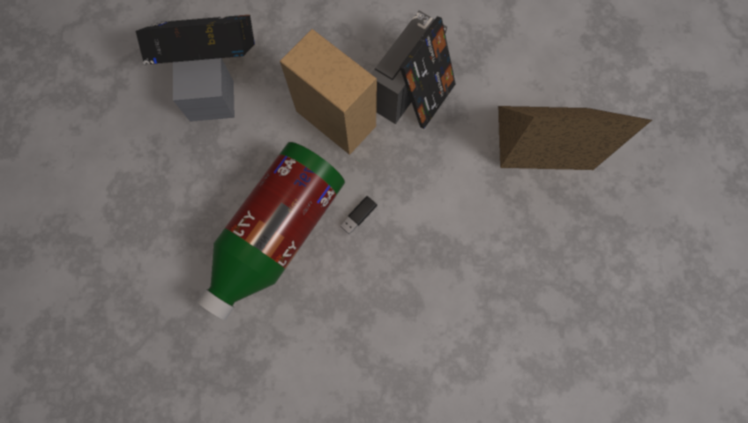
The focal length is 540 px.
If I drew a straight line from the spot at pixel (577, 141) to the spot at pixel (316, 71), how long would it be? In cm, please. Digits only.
23

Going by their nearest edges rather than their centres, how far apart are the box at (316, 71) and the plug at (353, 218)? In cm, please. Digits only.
5

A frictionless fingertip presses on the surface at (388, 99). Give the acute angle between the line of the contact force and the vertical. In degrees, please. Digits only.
90

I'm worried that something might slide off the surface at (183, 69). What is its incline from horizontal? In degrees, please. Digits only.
0

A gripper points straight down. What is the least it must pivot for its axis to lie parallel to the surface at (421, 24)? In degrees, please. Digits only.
90

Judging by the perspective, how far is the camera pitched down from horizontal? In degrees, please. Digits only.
75

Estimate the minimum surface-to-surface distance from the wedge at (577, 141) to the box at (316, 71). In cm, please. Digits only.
12

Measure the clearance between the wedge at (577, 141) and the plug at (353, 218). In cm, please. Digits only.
13

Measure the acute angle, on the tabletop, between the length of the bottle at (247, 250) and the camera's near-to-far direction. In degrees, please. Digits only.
34

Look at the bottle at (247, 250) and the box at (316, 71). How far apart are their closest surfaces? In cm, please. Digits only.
3

